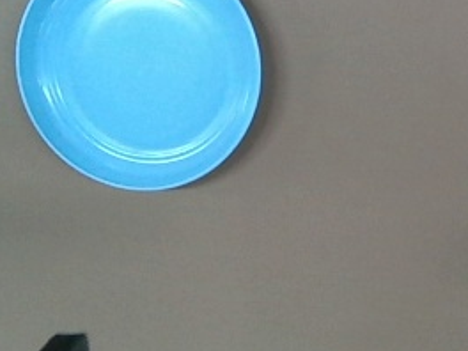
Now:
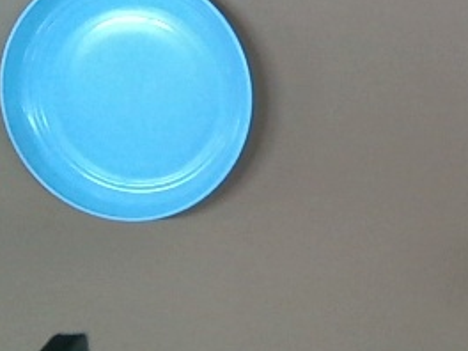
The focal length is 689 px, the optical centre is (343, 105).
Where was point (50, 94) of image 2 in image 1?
[64, 68]
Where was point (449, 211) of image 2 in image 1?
[451, 183]
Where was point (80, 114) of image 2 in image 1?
[93, 87]
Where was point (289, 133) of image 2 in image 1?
[297, 107]
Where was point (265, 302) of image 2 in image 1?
[272, 270]
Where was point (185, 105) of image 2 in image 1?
[195, 79]
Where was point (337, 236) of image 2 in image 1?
[342, 207]
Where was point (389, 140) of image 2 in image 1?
[393, 114]
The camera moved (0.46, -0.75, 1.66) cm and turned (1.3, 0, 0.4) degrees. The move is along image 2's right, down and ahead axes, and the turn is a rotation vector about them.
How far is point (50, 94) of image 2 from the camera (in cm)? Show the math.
In image 1: (64, 68)
Lens distortion: small
Corrected for the turn = (64, 68) rotated by (-1.3, 0, -0.4) degrees = (64, 86)
Parallax in x = 64 - 50 = 14 px
Pixels from centre = 64 - 343 = -279 px
Depth = (focal length * move right - pixels from centre * move ahead) / parallax = (689 * 0.46 - (-279) * 1.66) / 14 = (316.94 - (-463.14)) / 14 = 780.08 / 14 = 55.7 cm
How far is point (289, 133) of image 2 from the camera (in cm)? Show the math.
In image 1: (297, 107)
Lens distortion: small
Corrected for the turn = (297, 107) rotated by (-1.3, 0, -0.4) degrees = (297, 123)
Parallax in y = 123 - 133 = -10 px
Pixels from centre = 123 - 105 = 18 px
Depth = (focal length * move down - pixels from centre * move ahead) / parallax = (689 * (-0.75) - 18 * 1.66) / (-10) = (-516.75 - 29.88) / (-10) = -546.63 / (-10) = 54.7 cm
